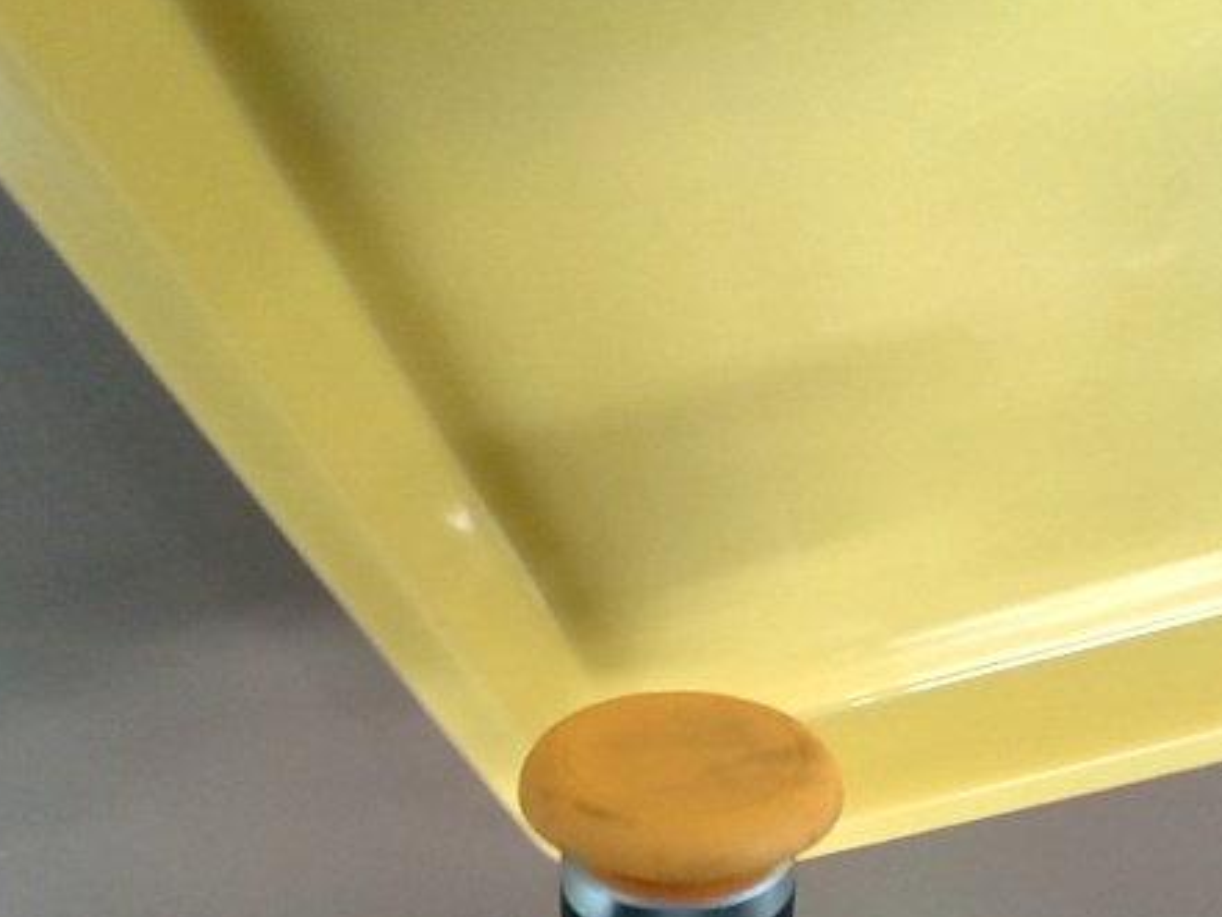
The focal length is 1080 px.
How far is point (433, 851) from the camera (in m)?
0.32
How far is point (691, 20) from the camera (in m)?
0.17
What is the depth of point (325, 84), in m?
0.17
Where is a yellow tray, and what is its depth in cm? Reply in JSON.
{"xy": [1065, 369], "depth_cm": 21.9}
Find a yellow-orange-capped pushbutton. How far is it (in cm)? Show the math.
Location: (677, 796)
Endpoints: (519, 797), (840, 797)
Span in pixels = 840 − 519 = 321 px
Real span ≈ 3.8 cm
Distance = focal length × real span / span in pixels = 1080 × 3.8 / 321 = 12.8 cm
